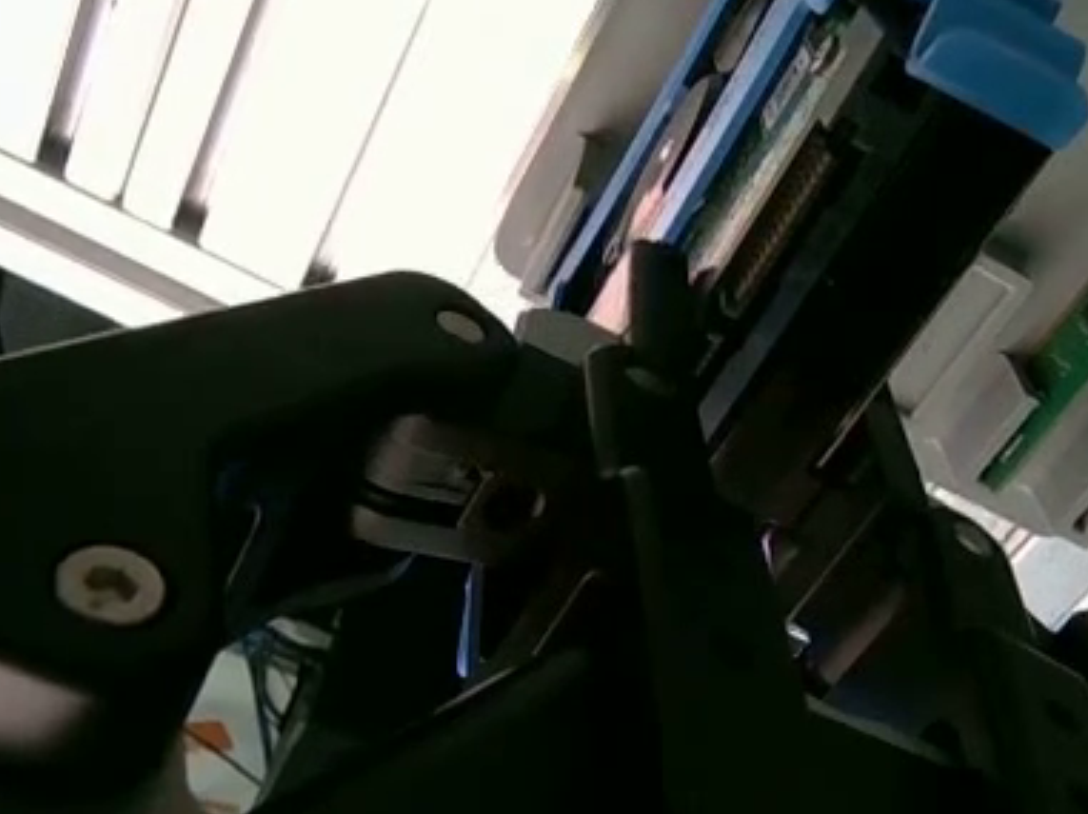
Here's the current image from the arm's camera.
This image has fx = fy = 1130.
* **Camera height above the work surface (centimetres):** 31
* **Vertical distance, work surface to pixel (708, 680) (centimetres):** 25
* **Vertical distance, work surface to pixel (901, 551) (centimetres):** 20
